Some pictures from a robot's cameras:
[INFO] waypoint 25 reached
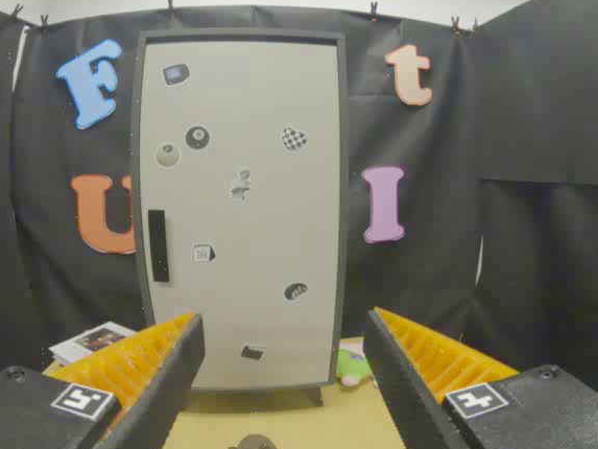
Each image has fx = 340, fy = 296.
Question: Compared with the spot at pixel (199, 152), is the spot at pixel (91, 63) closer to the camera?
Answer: No

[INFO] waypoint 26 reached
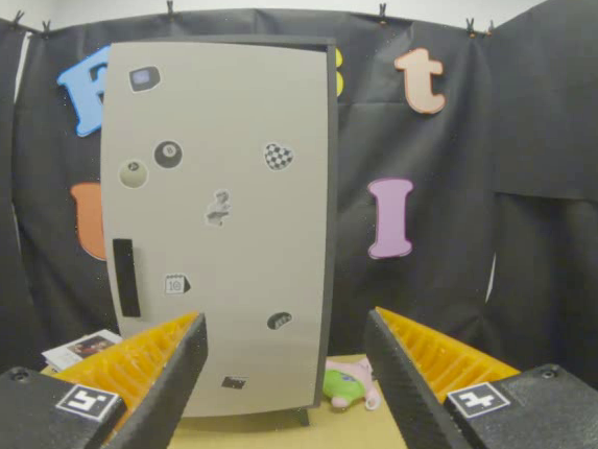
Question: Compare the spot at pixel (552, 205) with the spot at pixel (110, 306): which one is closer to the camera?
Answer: spot at pixel (552, 205)

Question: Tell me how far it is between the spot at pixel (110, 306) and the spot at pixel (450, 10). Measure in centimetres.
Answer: 189.1

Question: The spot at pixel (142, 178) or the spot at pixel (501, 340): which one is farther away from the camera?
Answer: spot at pixel (501, 340)

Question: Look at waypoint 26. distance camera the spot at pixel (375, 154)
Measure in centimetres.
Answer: 107.9

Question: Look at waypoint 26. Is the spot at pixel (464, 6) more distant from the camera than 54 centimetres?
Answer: Yes

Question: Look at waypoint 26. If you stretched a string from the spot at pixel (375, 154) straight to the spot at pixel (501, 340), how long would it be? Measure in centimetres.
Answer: 94.4

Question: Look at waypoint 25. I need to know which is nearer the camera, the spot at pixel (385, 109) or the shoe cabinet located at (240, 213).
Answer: shoe cabinet located at (240, 213)

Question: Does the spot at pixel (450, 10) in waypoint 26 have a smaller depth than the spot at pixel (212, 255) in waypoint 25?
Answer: No

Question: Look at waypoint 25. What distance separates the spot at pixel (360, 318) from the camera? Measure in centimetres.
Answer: 125.2

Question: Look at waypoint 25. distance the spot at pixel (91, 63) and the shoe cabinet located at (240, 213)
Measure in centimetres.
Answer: 96.5

